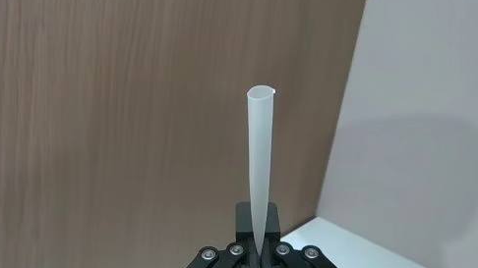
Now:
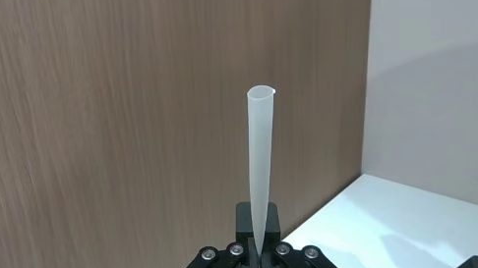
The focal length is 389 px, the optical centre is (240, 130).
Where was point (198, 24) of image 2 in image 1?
[199, 46]
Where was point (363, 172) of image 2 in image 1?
[317, 215]
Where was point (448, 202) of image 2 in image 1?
[390, 256]
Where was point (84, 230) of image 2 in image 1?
[52, 219]
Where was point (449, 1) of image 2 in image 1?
[421, 73]
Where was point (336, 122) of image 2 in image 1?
[302, 162]
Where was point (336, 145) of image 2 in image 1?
[298, 184]
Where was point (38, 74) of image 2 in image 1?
[48, 61]
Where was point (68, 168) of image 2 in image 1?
[52, 155]
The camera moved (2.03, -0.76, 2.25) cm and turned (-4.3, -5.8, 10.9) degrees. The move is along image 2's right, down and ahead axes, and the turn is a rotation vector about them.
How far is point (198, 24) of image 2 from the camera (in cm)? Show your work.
In image 1: (199, 46)
Lens distortion: small
With the camera's turn undone = (199, 46) rotated by (4.3, 5.8, -10.9) degrees = (220, 22)
Disparity in x = 220 - 198 = 22 px
Pixels from centre = 220 - 240 = -20 px
Depth = (focal length × move right - pixels from centre × move ahead) / disparity = (389 × 2.03 - (-20) × 2.25) / 22 = (789.67 - (-45)) / 22 = 834.67 / 22 = 37.9 cm
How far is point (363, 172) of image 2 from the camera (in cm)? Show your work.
In image 1: (317, 215)
Lens distortion: small
With the camera's turn undone = (317, 215) rotated by (4.3, 5.8, -10.9) degrees = (370, 167)
Disparity in x = 370 - 363 = 7 px, too small to triangulate
Depth ≈ 76.5 cm
